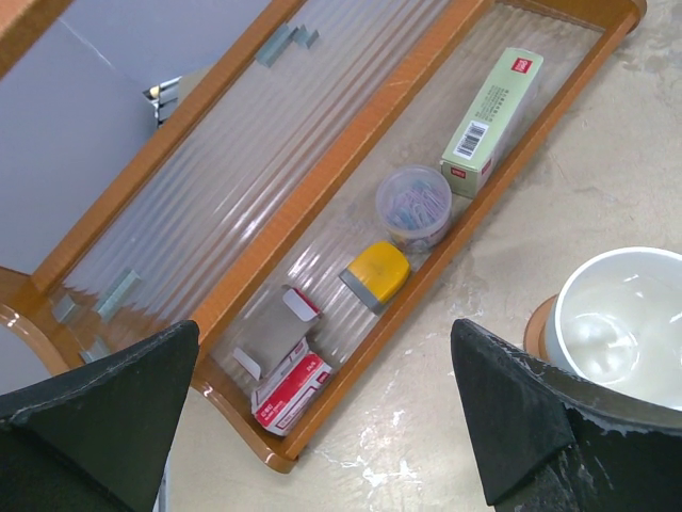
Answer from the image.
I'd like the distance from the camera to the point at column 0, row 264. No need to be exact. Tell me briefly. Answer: I'd estimate 13 inches.
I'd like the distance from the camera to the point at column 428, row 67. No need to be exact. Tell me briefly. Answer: I'd estimate 9 inches.
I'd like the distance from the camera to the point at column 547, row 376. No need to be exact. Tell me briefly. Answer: I'd estimate 4 inches.
